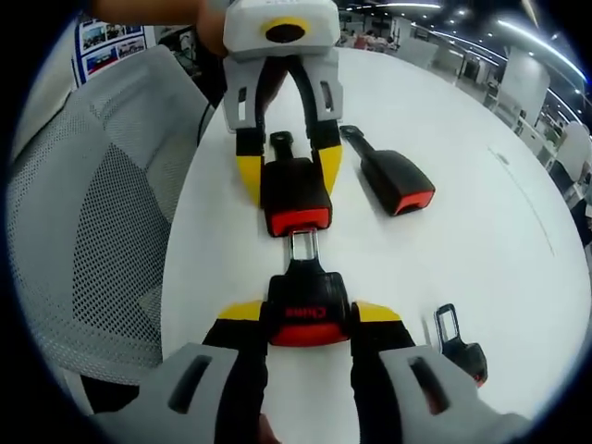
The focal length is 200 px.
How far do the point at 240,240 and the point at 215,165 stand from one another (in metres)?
0.12

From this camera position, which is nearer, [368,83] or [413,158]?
[413,158]

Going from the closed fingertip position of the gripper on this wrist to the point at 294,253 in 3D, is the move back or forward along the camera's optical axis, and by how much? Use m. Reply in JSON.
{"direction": "forward", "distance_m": 0.022}

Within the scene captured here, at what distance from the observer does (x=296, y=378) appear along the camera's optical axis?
3.97 inches

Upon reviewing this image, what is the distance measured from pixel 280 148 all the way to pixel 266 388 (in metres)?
0.24

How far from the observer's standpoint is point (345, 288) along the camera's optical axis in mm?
127

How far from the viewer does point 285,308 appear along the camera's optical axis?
112 mm

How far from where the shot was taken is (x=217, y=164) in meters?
0.22

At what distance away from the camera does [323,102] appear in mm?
139

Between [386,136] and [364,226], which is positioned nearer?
[364,226]

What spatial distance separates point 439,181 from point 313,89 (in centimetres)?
20.6

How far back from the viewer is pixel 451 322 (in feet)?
0.38

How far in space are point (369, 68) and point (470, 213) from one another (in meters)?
0.62

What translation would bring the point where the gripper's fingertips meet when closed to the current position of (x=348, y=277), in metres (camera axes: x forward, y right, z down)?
(0.020, 0.032, -0.018)

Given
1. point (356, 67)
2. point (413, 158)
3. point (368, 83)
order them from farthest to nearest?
1. point (356, 67)
2. point (368, 83)
3. point (413, 158)

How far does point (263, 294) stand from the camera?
0.14 meters

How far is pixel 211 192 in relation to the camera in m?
0.20

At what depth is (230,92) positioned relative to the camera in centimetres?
12.0

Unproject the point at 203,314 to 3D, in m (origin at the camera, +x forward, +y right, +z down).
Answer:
(0.124, -0.074, 0.071)

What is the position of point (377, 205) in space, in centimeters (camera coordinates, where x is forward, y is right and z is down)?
(18.8, 7.7, -1.6)

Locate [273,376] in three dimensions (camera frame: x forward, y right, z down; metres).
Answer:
(0.101, -0.019, 0.105)

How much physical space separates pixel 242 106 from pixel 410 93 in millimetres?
511

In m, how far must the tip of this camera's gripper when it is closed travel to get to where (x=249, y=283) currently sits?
0.05

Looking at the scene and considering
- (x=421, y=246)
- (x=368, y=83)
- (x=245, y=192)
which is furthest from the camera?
(x=368, y=83)

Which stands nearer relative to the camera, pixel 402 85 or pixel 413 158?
pixel 413 158

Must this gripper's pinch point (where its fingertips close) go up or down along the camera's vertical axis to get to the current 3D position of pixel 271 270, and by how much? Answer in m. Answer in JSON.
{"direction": "up", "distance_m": 0.024}

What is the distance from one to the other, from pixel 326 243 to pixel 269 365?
0.11 meters
